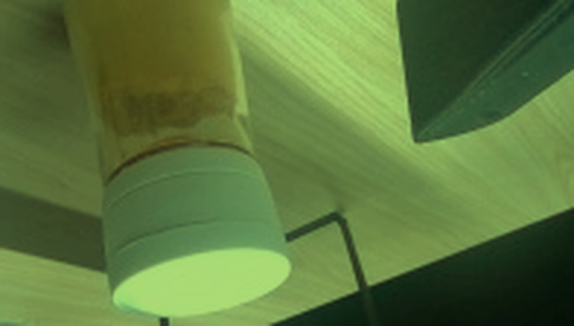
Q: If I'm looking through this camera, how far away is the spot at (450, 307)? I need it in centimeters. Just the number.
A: 104
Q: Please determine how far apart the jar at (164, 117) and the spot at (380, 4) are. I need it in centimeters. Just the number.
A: 19
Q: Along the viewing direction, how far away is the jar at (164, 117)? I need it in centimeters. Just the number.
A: 24
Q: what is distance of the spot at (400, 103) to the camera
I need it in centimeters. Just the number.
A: 50
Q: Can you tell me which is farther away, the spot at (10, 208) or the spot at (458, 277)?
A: spot at (458, 277)
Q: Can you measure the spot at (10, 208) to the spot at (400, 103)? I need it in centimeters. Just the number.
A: 31
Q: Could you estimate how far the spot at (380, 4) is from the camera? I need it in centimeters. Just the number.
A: 39
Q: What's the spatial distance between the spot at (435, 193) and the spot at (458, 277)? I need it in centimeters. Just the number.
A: 42
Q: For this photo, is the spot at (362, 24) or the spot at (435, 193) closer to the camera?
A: spot at (362, 24)
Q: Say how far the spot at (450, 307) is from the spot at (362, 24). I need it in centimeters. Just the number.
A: 74
